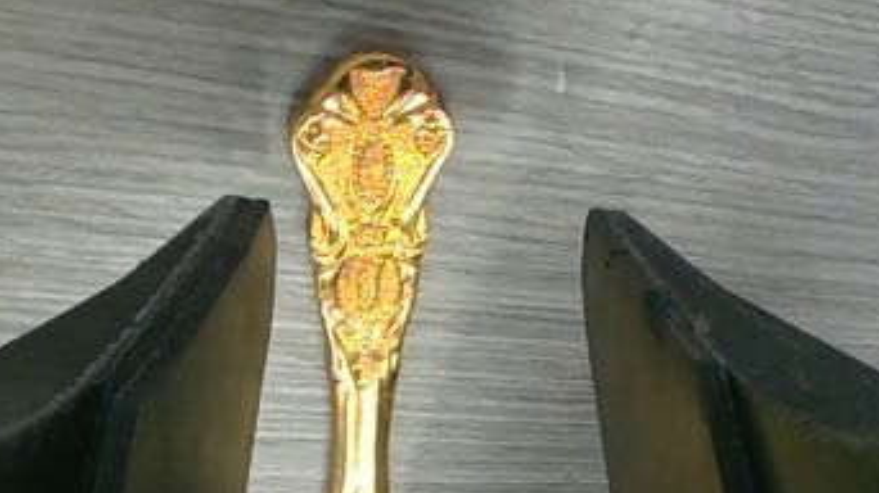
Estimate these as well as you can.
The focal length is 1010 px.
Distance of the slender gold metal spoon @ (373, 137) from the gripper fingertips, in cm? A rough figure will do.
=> Around 2cm
